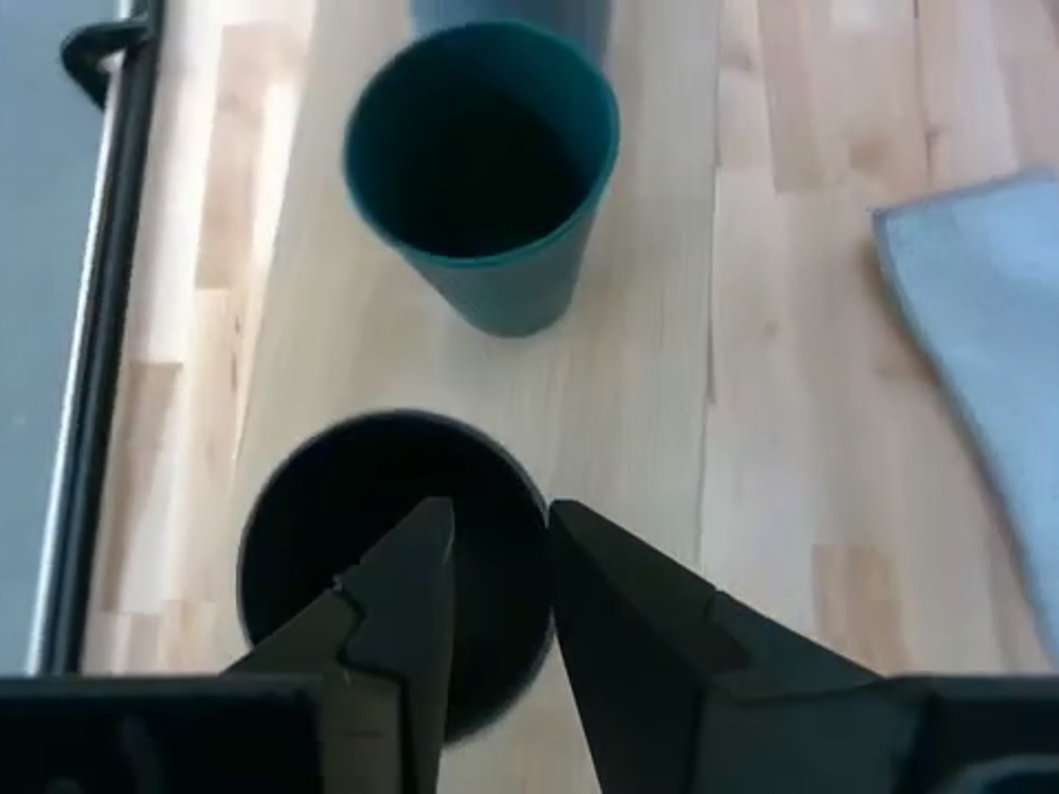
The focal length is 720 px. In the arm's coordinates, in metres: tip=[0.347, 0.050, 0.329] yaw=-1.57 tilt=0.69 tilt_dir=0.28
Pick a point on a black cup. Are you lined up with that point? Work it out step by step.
Black cup: pixel (393, 459)
Where the gripper would land if lowered vertically: (582, 605)
Gap right in the picture ≈ -0.038 m
Gap up in the picture ≈ 0.029 m
Picture right, in the arm's axes = (cos(yaw), sin(yaw)) = (cos(-1.57), sin(-1.57)) = (0.001, -1.000)
Picture up, in the arm's axes = (-sin(yaw), cos(yaw)) = (1.000, 0.001)
Move = gap right × picture right + gap up × picture up = -0.038 × (0.001, -1.000) + 0.029 × (1.000, 0.001) = (0.029, 0.038) m
Goal = tip + move = (0.347, 0.050) + (0.029, 0.038) = (0.376, 0.088) m
Length of the move = √(0.029² + 0.038²) = 0.048 m
Lined up (within 0.02 m)? 0.048 ≥ 0.02, so no
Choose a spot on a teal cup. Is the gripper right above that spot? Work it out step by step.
Teal cup: pixel (486, 122)
Where the gripper would land if lowered vertically: (582, 605)
Gap right in the picture ≈ -0.015 m
Gap up in the picture ≈ 0.154 m
Picture right, in the arm's axes = (cos(yaw), sin(yaw)) = (cos(-1.57), sin(-1.57)) = (0.001, -1.000)
Picture up, in the arm's axes = (-sin(yaw), cos(yaw)) = (1.000, 0.001)
Move = gap right × picture right + gap up × picture up = -0.015 × (0.001, -1.000) + 0.154 × (1.000, 0.001) = (0.154, 0.015) m
Goal = tip + move = (0.347, 0.050) + (0.154, 0.015) = (0.501, 0.065) m
Length of the move = √(0.154² + 0.015²) = 0.155 m
Lined up (within 0.02 m)? 0.155 ≥ 0.02, so no
